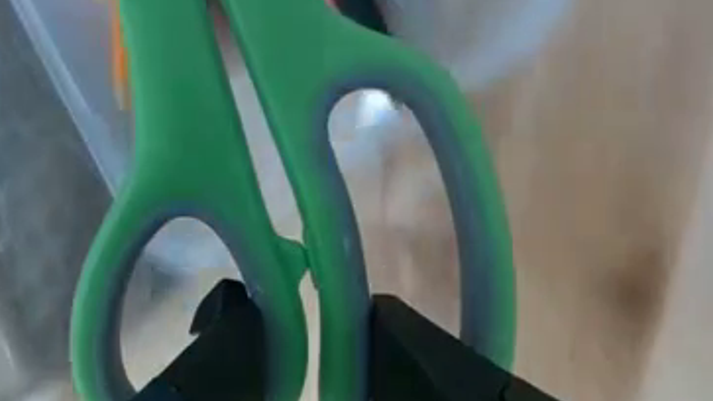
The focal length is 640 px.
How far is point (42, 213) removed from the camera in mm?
243

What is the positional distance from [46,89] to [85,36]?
0.164 ft

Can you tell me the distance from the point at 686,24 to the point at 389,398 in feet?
0.405

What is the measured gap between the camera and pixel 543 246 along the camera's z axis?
180 mm

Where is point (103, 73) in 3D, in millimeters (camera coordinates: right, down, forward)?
(-81, -41, 196)

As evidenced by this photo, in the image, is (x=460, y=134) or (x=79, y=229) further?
(x=79, y=229)

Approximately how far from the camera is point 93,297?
9.7cm

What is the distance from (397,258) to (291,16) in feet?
0.368

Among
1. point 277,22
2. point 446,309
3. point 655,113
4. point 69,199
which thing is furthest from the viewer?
point 69,199

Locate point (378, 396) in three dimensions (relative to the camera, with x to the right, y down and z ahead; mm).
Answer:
(3, 30, 99)

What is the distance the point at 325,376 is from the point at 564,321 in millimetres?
99

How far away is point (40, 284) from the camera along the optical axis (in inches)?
9.55

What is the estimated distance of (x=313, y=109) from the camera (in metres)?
0.096

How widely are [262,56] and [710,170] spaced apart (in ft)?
0.399

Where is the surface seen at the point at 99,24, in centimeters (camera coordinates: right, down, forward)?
(-8.6, -5.9, 20.5)

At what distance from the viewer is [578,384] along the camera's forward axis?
0.180m

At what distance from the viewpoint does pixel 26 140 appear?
24.2cm

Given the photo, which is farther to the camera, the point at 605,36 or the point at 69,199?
the point at 69,199

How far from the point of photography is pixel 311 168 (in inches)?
3.86

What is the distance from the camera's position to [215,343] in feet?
0.272

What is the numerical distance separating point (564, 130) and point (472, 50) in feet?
0.106

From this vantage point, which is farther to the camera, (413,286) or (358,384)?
(413,286)

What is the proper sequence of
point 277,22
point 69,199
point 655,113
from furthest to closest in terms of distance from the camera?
point 69,199, point 655,113, point 277,22
